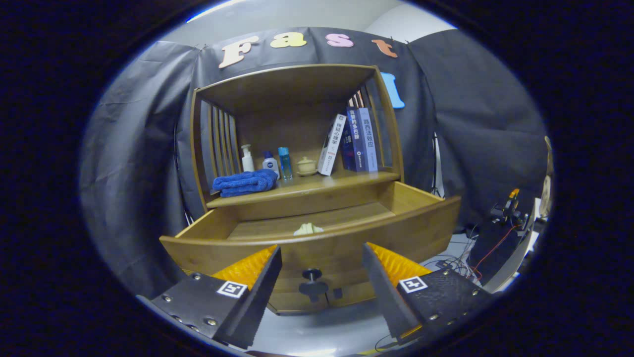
1. I need to know: is the blue towel near (x=245, y=182) over 30 centimetres from the camera?
yep
2. Along the optical axis, what's the offset from the spot at pixel (x=317, y=89) to the spot at pixel (x=288, y=144)?
around 19.2 centimetres
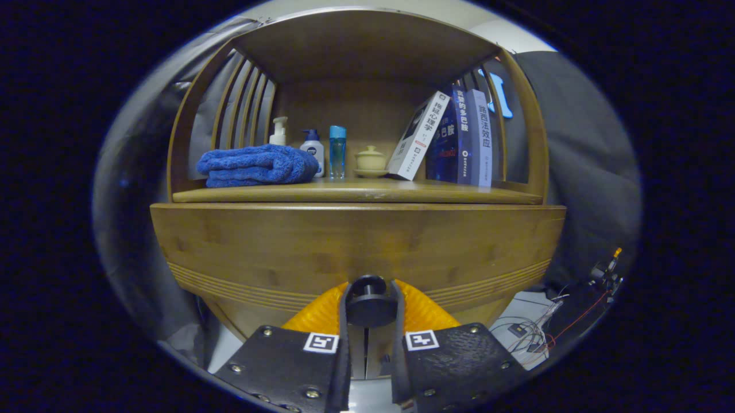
3. I need to know: is the countertop near (x=356, y=195) over 8.5 centimetres from the camera?
yep
4. Along the optical axis, what's the offset from the drawer near (x=356, y=246) to the folded blue towel near (x=255, y=164)?
around 5.3 centimetres
